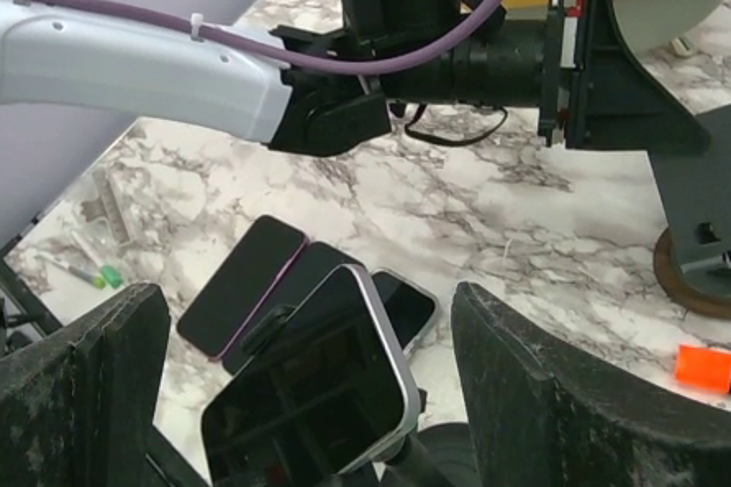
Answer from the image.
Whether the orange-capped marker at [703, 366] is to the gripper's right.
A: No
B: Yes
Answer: B: Yes
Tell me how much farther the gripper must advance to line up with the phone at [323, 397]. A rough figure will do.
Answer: 3 cm.
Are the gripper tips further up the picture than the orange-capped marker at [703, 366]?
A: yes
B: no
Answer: A: yes
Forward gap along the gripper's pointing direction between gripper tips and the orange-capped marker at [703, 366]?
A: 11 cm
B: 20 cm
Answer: A: 11 cm
